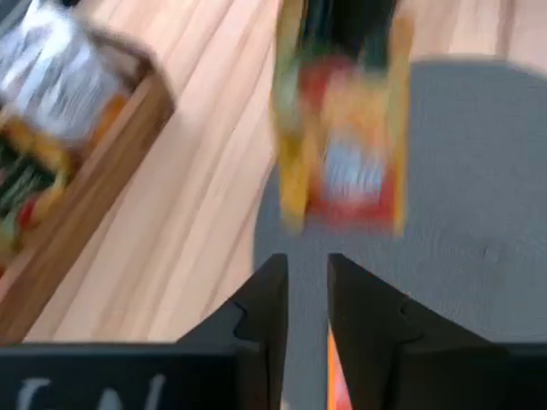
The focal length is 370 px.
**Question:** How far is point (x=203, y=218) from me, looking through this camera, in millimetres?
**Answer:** Approximately 278 mm.

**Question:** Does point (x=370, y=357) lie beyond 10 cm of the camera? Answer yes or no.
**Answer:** no

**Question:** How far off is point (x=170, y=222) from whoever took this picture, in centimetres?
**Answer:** Somewhere near 27.6 cm.

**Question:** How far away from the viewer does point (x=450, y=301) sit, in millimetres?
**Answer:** Close to 263 mm.

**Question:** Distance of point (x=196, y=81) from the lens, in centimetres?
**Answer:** Maybe 31.9 cm.

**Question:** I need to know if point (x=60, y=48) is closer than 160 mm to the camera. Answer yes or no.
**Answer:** no

